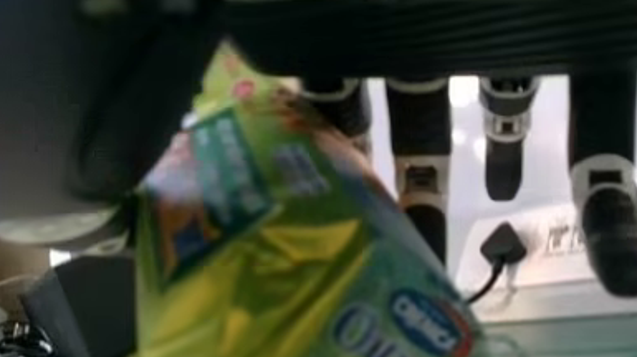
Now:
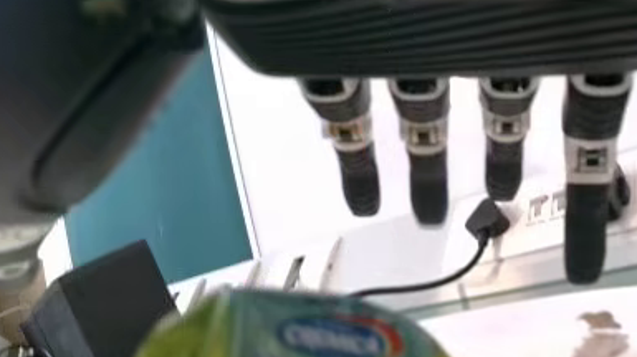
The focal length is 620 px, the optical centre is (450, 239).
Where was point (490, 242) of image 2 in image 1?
[505, 268]
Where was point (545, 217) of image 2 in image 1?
[564, 249]
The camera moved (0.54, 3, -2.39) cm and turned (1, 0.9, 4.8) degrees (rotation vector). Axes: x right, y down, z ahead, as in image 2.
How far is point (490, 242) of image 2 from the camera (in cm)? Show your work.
Same point in image 1: (505, 268)
Lens distortion: small
With the camera's turn undone = (505, 268) rotated by (-1, -0.9, -4.8) degrees = (498, 275)
Parallax in y = 275 − 242 = 33 px
Pixels from centre = 275 − 239 = 36 px
Depth = (focal length × move down − pixels from centre × move ahead) / parallax = (620 × 3 − 36 × (-2.39)) / 33 = (1860 − (-86.04)) / 33 = 1946.04 / 33 = 59.0 cm
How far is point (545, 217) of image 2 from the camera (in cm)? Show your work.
Same point in image 1: (564, 249)
Lens distortion: small
With the camera's turn undone = (564, 249) rotated by (-1, -0.9, -4.8) degrees = (555, 251)
Parallax in y = 251 − 217 = 34 px
Pixels from centre = 251 − 239 = 12 px
Depth = (focal length × move down − pixels from centre × move ahead) / parallax = (620 × 3 − 12 × (-2.39)) / 34 = (1860 − (-28.68)) / 34 = 1888.68 / 34 = 55.5 cm
